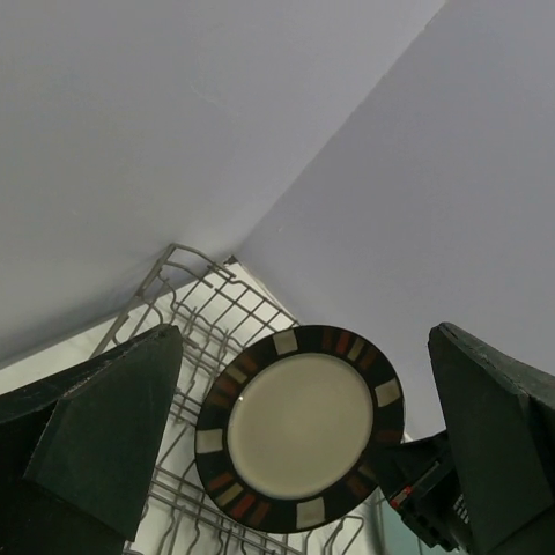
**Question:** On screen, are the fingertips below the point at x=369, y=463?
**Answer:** No.

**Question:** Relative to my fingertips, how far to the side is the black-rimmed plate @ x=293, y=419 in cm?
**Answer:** Left by 2.6cm.

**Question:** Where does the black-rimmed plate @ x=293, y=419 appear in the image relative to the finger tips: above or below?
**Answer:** Below.

